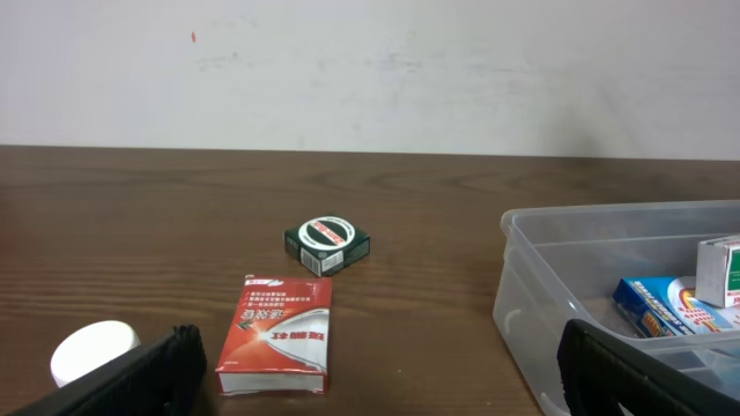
**Question:** After a quarter turn to the right, which edge would the white round cap located at 106,339 be closer to, the bottom or top?
**Answer:** top

**Question:** If the gripper needs to reach the white round cap located at 106,339, does it go right or left from the camera's viewpoint?
**Answer:** left

